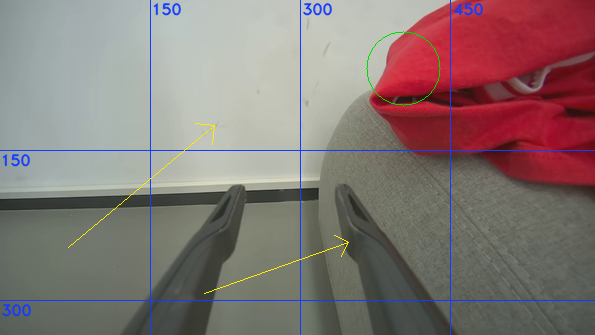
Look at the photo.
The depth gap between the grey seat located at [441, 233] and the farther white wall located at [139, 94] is 26 centimeters.
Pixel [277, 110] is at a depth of 41 centimeters.
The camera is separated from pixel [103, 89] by 37 centimeters.
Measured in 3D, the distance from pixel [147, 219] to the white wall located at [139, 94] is 27 centimeters.
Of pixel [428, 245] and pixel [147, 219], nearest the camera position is pixel [428, 245].
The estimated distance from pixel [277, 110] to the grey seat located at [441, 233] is 35 centimeters.
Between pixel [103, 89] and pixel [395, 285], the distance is 52 centimeters.
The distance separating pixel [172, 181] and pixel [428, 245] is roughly 51 centimeters.
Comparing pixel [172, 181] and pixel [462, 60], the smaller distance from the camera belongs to pixel [462, 60].
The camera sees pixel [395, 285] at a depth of 6 centimeters.
